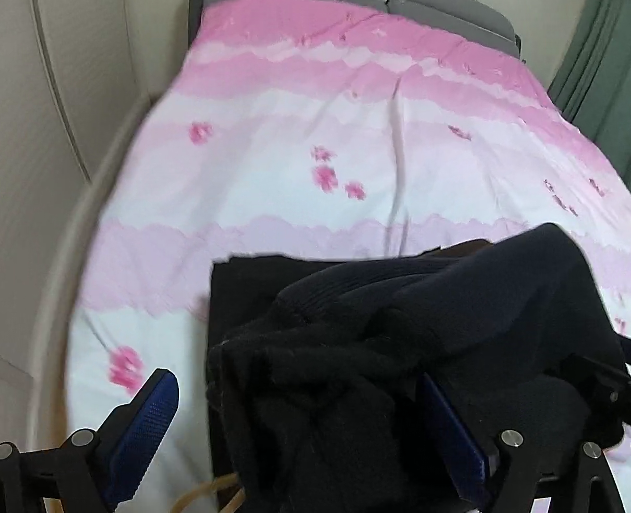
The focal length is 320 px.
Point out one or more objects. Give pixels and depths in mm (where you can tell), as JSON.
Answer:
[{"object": "tan rubber band", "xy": [207, 499]}, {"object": "black knit pants", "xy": [405, 337], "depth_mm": 108}, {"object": "pink floral bedspread", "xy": [353, 139], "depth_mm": 570}]

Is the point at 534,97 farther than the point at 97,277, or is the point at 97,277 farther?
the point at 534,97

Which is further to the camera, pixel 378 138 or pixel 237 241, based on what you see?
pixel 378 138

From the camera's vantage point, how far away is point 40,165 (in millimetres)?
793

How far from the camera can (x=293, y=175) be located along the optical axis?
47.8 cm

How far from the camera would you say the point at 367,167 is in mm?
527

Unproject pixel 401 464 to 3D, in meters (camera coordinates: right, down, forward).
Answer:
(0.030, 0.068, 0.087)

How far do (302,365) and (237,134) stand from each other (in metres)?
0.535

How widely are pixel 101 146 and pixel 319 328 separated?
166.9cm

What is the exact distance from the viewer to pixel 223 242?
1.333ft

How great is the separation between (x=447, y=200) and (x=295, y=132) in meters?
0.290

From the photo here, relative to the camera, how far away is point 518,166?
0.622m

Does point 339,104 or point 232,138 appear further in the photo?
point 339,104

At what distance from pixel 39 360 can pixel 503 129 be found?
62.65 inches

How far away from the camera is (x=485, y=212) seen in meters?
0.513

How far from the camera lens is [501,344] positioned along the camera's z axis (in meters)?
0.120

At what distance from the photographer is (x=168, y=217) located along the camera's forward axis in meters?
0.420

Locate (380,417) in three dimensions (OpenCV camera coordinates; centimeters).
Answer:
(2.2, 5.2, 9.4)
